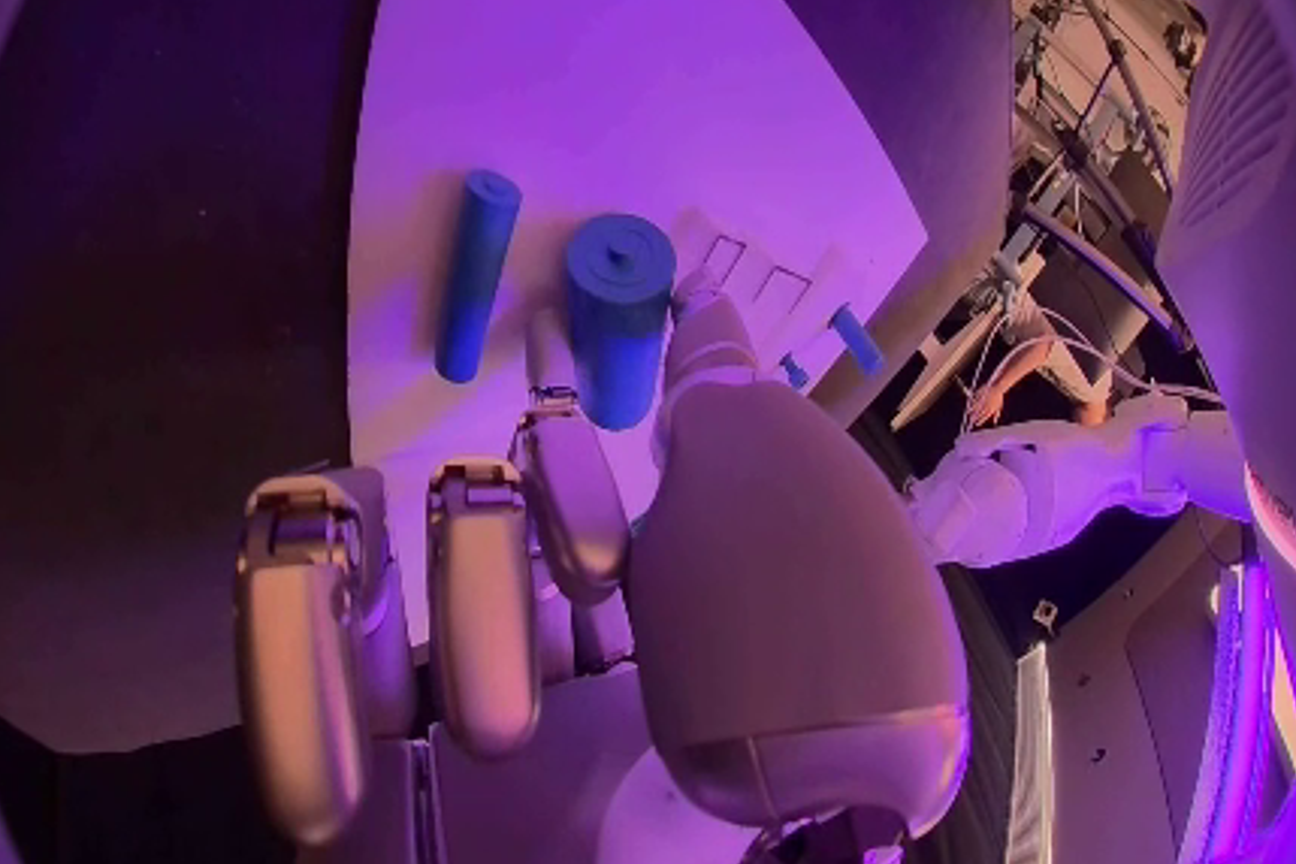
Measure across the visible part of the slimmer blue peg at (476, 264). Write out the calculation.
Actual size ≈ 5.4 cm
Edge pixels: (452, 382), (496, 172)
Size in the image = sqrt((496 - 452)^2 + (382 - 172)^2) = 215 px
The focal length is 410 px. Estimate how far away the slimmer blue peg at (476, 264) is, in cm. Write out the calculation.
Distance from the camera = focal length * actual size / size in the image = 410 * 5.4 / 215 = 10.3 cm
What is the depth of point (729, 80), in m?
0.111
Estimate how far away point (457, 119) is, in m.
0.081
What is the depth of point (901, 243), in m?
0.266
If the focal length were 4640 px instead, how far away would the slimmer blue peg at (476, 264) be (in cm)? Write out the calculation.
Distance from the camera = focal length * actual size / size in the image = 4640 * 5.4 / 215 = 116.5 cm
